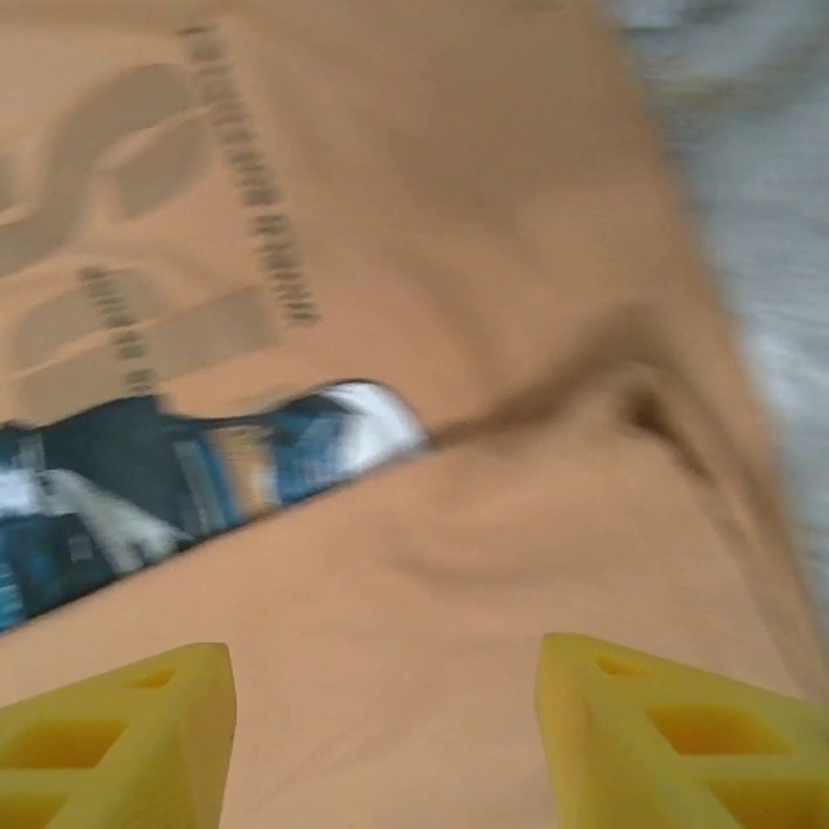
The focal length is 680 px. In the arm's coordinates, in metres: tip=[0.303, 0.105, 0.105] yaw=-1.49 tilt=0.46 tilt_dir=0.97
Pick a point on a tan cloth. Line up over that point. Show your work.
Tan cloth: pixel (480, 202)
Where the gripper would land: (507, 497)
Gap right in the image ~ -0.006 m
Gap up in the image ~ 0.075 m
Image right, in the arm's axes = (cos(yaw), sin(yaw)) = (cos(-1.49), sin(-1.49)) = (0.081, -0.997)
Image up, in the arm's axes = (-sin(yaw), cos(yaw)) = (0.997, 0.081)
Move = gap right * image right + gap up * image up = -0.006 * (0.081, -0.997) + 0.075 * (0.997, 0.081) = (0.074, 0.012) m
Target = tip + move = (0.303, 0.105) + (0.074, 0.012) = (0.377, 0.117) m
Length of the move = sqrt(0.074**2 + 0.012**2) = 0.075 m
Lined up before the move (within 0.02 m)? 0.075 >= 0.02, so no
